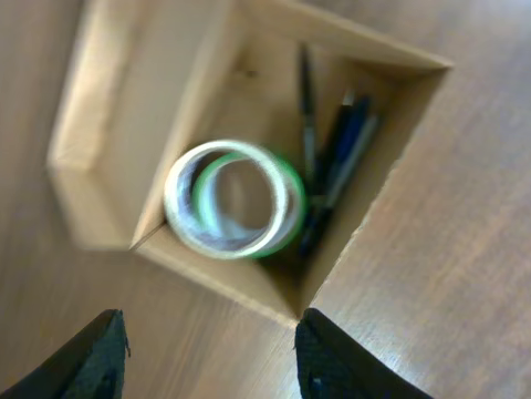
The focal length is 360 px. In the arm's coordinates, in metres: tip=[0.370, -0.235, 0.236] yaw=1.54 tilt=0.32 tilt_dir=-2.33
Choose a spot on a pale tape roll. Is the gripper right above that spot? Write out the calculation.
Pale tape roll: at (220, 247)
Spot straight below the gripper: (281, 173)
Gap right in the picture ≈ -0.041 m
Gap up in the picture ≈ -0.049 m
Picture right, in the arm's axes = (cos(yaw), sin(yaw)) = (cos(1.54), sin(1.54)) = (0.031, 1.000)
Picture up, in the arm's axes = (-sin(yaw), cos(yaw)) = (-1.000, 0.031)
Move = gap right × picture right + gap up × picture up = -0.041 × (0.031, 1.000) + (-0.049) × (-1.000, 0.031) = (0.048, -0.043) m
Target = tip + move = (0.370, -0.235) + (0.048, -0.043) = (0.418, -0.278) m
Distance to move = √(0.048² + (-0.043)²) = 0.064 m
Lined up (within 0.02 m)? 0.064 ≥ 0.02, so no
